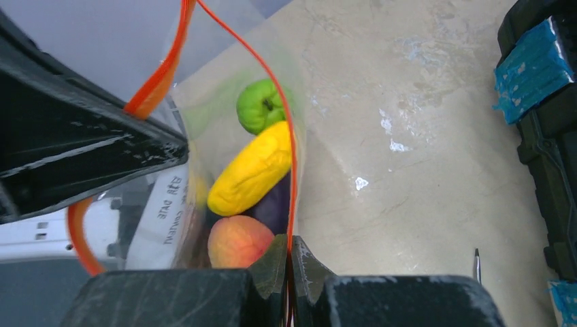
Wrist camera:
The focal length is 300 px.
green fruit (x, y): <260, 105>
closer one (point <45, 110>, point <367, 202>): point <45, 110>
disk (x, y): no disk in this image
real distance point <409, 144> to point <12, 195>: 39.1 centimeters
